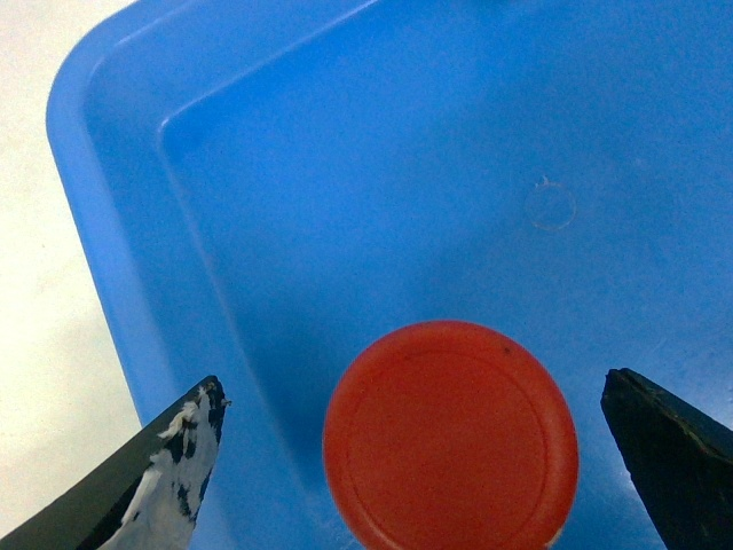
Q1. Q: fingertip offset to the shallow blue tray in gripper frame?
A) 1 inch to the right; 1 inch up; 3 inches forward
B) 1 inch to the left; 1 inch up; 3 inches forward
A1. B)

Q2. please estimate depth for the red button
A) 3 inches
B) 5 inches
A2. A)

